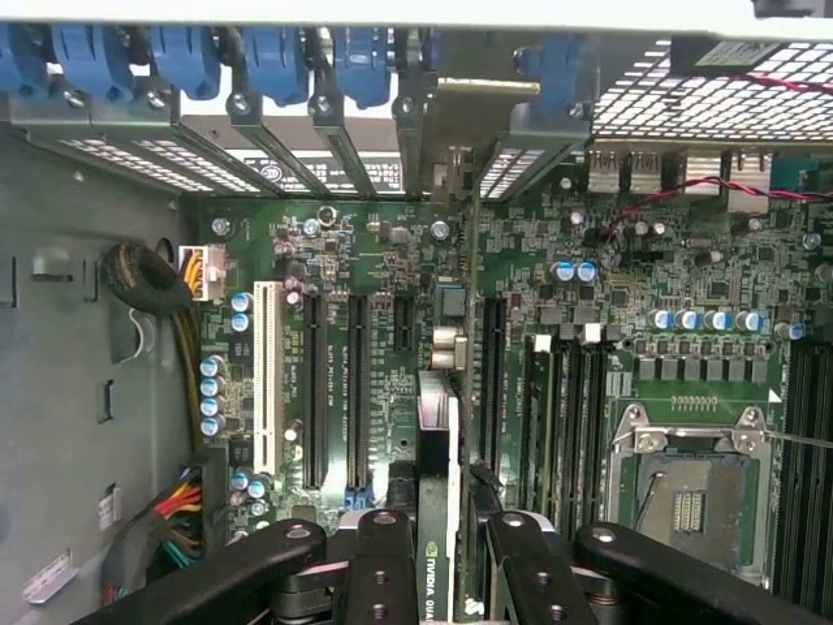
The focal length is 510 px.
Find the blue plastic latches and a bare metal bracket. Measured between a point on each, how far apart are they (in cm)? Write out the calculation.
Blue plastic latches: pixel (273, 60), depth ≈ 10.9 cm
Bare metal bracket: pixel (454, 124), depth ≈ 12.7 cm
Offset in the image plane ≈ 4.1 cm
Depth offset = 12.7 - 10.9 = 1.8 cm
Straight-line distance = √(offset in the image plane² + depth offset²) = √(4.1² + 1.8²) = 4.5 cm
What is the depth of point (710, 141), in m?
0.192
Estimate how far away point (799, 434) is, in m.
0.236
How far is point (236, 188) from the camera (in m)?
0.212
